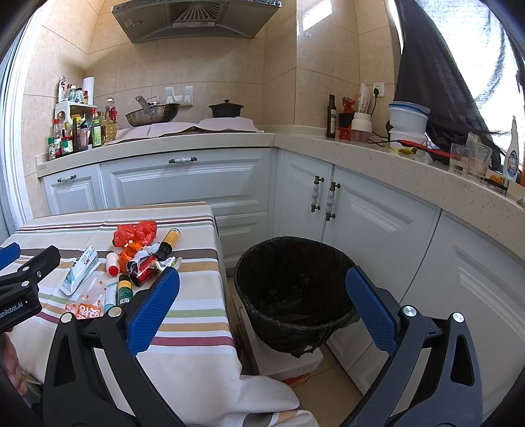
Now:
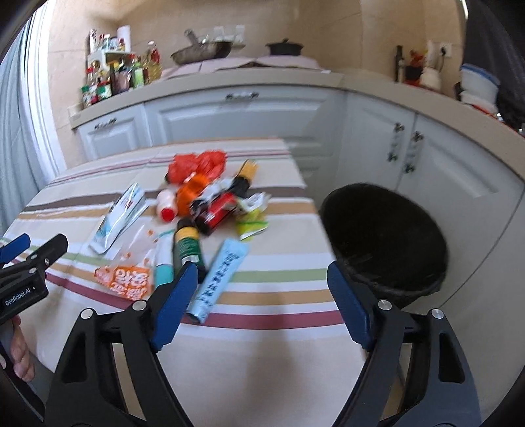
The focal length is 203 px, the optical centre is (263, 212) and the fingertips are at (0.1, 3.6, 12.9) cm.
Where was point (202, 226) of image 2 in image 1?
[135, 280]
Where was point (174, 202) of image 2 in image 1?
[117, 262]
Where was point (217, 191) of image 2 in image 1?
[145, 255]
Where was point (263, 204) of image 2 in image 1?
[176, 265]
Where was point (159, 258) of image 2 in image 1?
[107, 300]
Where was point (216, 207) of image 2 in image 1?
[143, 267]
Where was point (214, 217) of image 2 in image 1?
[142, 274]
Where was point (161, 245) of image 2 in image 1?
[109, 292]
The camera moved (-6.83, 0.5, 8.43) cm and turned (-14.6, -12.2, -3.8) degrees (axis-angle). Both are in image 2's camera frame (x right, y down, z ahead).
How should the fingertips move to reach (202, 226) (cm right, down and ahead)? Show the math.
Same point in image 1: (135, 280)
Lens distortion: too large to triangulate
Depth: about 19.6 cm
Right of the camera: about -6.0 cm
Down from the camera: about 1.5 cm
Offset = (right, down, depth) - fingertips = (-6.0, 1.5, 19.6) - (0.1, 3.6, 12.9) = (-6.1, -2.1, 6.7) cm
Between the fingers? no
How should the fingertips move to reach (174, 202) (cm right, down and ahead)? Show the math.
Same point in image 1: (117, 262)
Lens distortion: too large to triangulate
Depth: about 22.3 cm
Right of the camera: about -10.5 cm
Down from the camera: about -1.1 cm
Offset = (right, down, depth) - fingertips = (-10.5, -1.1, 22.3) - (0.1, 3.6, 12.9) = (-10.6, -4.7, 9.4) cm
Between the fingers? no
